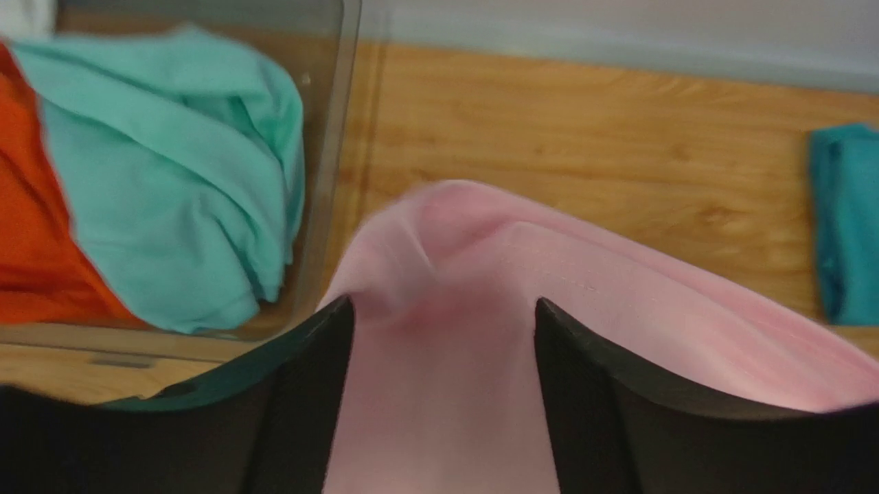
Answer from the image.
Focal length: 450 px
To slide the orange t-shirt at (x=31, y=237) toward the centre of the photo, which side of it should you push on, left or right?

Left.

Which side edge of the frame is the crumpled mint-green t-shirt at (x=176, y=175) closest to: right or left?

Left.

